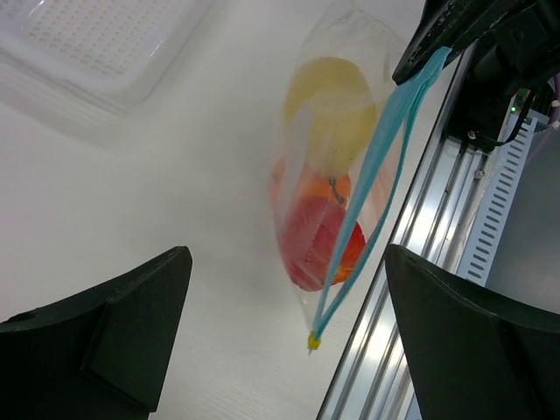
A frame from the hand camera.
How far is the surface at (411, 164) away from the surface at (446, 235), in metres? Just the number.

0.102

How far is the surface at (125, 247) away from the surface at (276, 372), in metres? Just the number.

0.231

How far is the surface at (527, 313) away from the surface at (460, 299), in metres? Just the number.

0.014

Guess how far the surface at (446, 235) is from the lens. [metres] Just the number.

0.432

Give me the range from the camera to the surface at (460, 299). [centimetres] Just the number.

8.6

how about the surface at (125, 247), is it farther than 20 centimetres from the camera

yes

